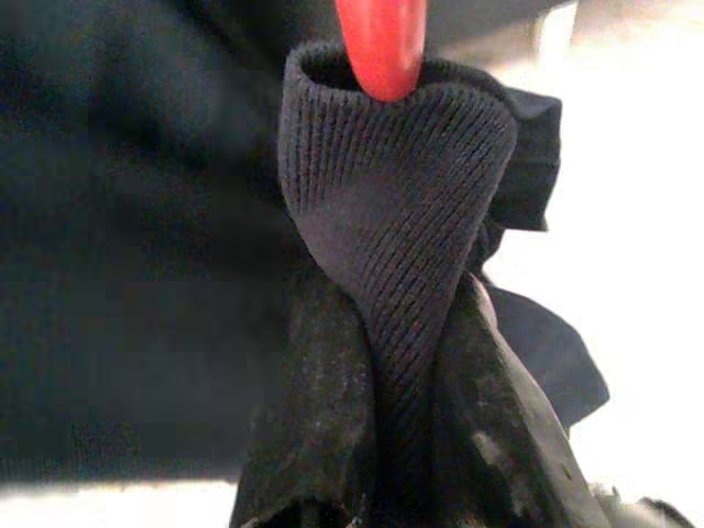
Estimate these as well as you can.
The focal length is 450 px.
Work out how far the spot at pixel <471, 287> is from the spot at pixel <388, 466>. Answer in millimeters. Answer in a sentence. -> The direct distance between the spot at pixel <471, 287> and the spot at pixel <388, 466> works out to 30 mm.
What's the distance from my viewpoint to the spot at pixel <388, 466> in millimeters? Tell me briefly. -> The spot at pixel <388, 466> sits 64 mm from the camera.
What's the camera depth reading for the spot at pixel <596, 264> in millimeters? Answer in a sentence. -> The photo places the spot at pixel <596, 264> at a depth of 635 mm.
